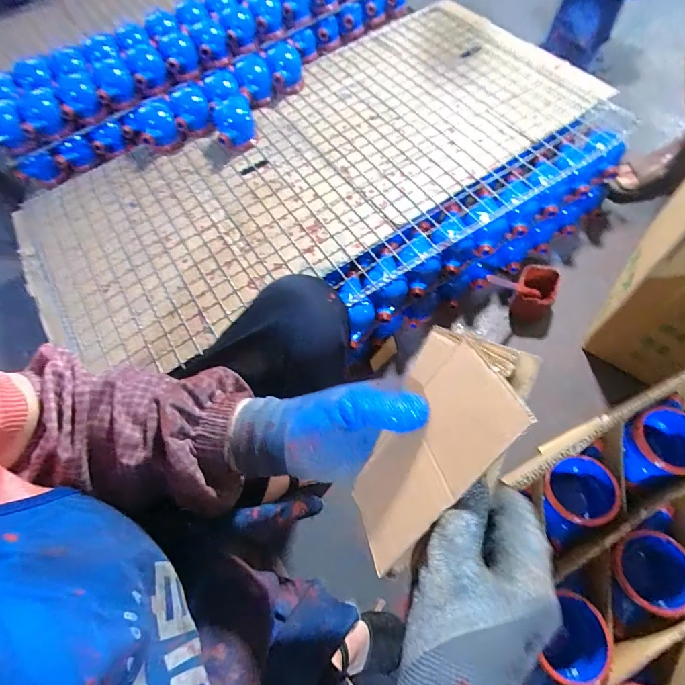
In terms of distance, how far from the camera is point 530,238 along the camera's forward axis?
841 mm

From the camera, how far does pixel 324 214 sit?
77.0cm

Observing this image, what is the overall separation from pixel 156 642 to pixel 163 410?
0.149m

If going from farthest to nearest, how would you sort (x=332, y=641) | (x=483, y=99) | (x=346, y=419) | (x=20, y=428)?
(x=483, y=99) → (x=332, y=641) → (x=20, y=428) → (x=346, y=419)

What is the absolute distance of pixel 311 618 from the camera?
41.5 cm

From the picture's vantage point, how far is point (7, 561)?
20.3 cm

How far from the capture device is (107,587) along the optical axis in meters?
0.236

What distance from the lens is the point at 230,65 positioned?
3.029 feet

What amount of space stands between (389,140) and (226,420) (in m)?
0.771

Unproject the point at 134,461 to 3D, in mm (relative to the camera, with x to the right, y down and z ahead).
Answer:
(-160, 91, 304)

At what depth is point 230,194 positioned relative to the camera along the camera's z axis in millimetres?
840

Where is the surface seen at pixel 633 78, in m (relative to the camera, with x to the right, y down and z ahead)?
(0.978, -0.884, 1.223)

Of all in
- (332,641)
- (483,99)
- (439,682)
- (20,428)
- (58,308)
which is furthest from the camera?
(483,99)

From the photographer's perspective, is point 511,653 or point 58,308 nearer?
point 511,653

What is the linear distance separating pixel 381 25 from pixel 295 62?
1.417ft

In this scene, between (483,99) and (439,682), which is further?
(483,99)

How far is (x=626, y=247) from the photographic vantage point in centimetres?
88.5

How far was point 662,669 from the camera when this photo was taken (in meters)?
0.366

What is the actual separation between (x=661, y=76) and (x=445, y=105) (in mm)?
944

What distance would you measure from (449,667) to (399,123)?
0.967m

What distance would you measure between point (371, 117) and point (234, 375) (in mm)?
801

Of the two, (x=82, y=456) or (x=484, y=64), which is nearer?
(x=82, y=456)

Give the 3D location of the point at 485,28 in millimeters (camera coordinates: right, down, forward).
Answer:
(366, -800, 951)
